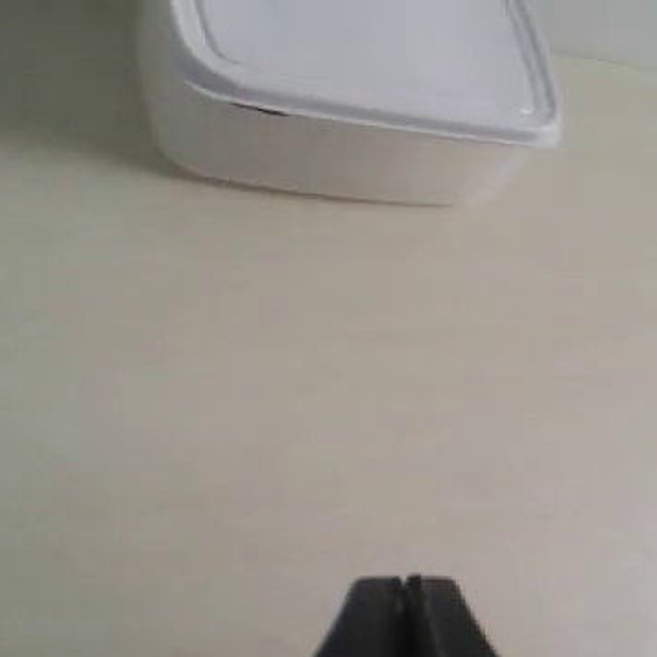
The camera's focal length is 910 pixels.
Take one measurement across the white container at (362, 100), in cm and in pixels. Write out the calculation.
Actual size ≈ 19.4 cm
Edge pixels: (146, 102), (558, 102)
Size in pixels = 558 − 146 = 412 px
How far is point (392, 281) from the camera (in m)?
0.427
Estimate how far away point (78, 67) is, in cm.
40.6
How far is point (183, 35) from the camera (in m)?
0.354
